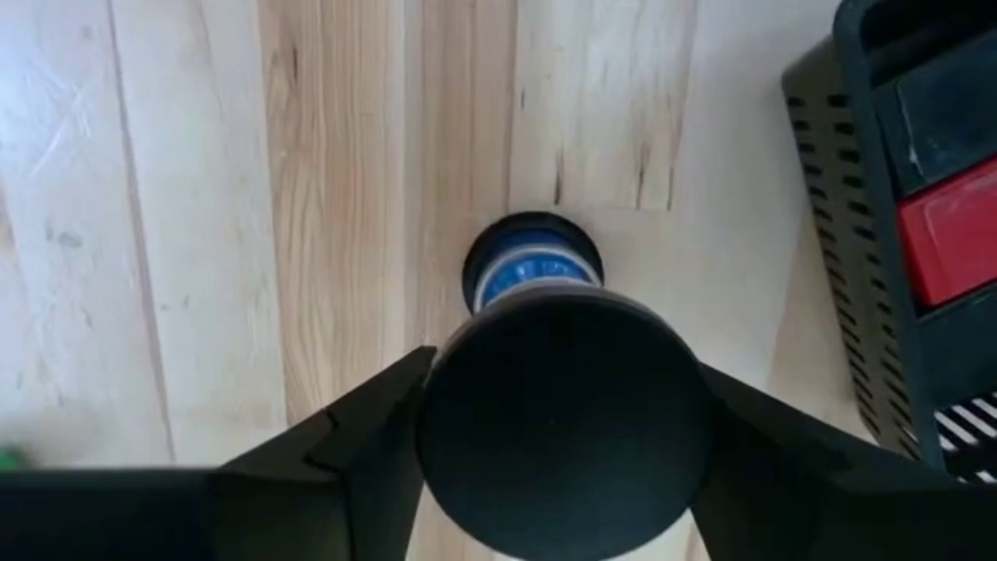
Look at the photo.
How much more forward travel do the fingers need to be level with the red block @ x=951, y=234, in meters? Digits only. 0.050
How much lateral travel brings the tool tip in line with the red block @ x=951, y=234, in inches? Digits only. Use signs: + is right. +4.9
